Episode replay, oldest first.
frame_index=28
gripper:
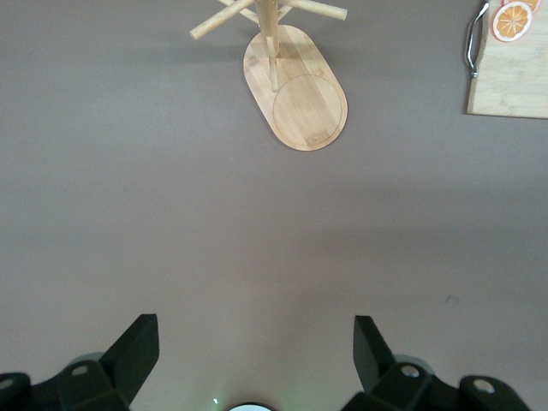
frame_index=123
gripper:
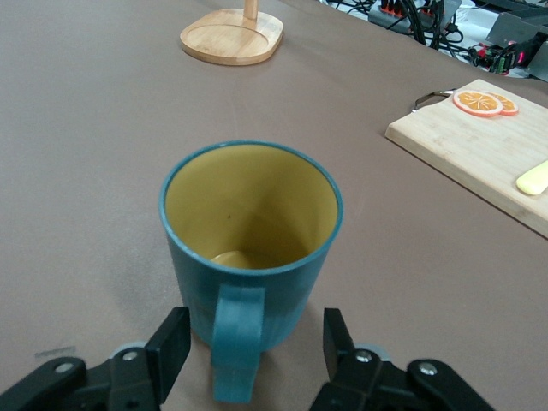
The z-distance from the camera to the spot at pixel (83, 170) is 11.1 inches.
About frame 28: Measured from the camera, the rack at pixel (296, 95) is 22.3 inches away.
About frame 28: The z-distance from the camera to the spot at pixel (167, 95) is 22.8 inches.
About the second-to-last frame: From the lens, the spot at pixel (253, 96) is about 22.7 inches away.
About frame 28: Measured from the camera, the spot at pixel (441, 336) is 26.1 inches away.
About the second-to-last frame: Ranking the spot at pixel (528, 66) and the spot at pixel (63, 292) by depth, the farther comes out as the spot at pixel (63, 292).
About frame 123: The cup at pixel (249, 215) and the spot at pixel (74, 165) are 7.0 inches apart.
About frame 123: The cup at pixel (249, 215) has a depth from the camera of 8.5 inches.
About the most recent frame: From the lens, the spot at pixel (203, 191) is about 7.3 inches away.
